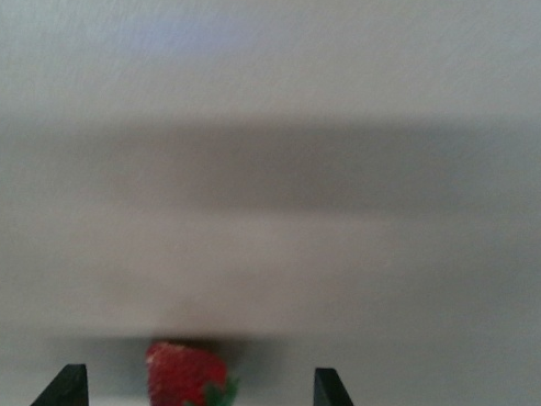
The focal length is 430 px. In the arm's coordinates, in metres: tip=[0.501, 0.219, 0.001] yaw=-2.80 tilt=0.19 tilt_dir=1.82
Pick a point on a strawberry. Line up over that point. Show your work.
Strawberry: pixel (191, 387)
Where the gripper would land: (204, 379)
Offset right in the picture: about -0.003 m
Offset up in the picture: about 0.007 m
Picture right, in the arm's axes = (cos(yaw), sin(yaw)) = (cos(-2.80), sin(-2.80)) = (-0.942, -0.335)
Picture up, in the arm's axes = (-sin(yaw), cos(yaw)) = (0.335, -0.942)
Move = offset right * picture right + offset up * picture up = -0.003 * (-0.942, -0.335) + 0.007 * (0.335, -0.942) = (0.005, -0.006) m
Goal = tip + move = (0.501, 0.219) + (0.005, -0.006) = (0.506, 0.213) m
Distance to move = sqrt(0.005^2 + (-0.006)^2) = 0.008 m
Already lined up (within 0.02 m)? 0.008 < 0.02, so yes
